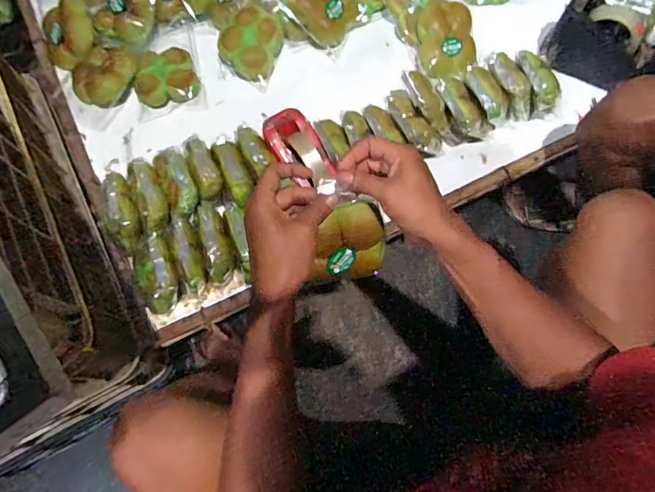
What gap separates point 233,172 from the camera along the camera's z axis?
662 millimetres

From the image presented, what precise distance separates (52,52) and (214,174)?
1.393ft

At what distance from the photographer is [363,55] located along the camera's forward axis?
83.1 centimetres

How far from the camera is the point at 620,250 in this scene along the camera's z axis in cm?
50.5

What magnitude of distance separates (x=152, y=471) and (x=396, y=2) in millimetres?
799

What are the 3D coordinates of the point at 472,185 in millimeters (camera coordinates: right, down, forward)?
(245, -103, 746)

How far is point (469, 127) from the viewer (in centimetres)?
70.2

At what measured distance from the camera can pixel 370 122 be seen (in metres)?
0.69

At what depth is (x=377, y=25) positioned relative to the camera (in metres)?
0.84

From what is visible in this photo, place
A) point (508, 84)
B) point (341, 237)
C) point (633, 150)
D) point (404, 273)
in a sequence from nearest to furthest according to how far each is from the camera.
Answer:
point (341, 237), point (633, 150), point (508, 84), point (404, 273)

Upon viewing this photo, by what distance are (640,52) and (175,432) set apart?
86.8 centimetres

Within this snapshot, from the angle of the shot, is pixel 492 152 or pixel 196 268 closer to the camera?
pixel 196 268

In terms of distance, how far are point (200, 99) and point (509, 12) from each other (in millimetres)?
650

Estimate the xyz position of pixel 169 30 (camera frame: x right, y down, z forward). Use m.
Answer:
(-0.288, -0.393, 0.829)

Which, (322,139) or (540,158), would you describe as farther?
(540,158)

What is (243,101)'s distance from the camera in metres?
0.80

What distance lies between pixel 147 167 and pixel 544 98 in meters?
0.62

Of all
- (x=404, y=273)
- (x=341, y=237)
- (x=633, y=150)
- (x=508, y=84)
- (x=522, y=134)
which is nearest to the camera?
(x=341, y=237)

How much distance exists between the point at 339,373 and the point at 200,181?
514mm

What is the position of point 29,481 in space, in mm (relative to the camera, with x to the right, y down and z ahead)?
(-594, 469, 921)

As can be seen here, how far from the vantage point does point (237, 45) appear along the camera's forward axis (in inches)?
30.51

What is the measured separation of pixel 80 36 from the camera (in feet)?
2.56
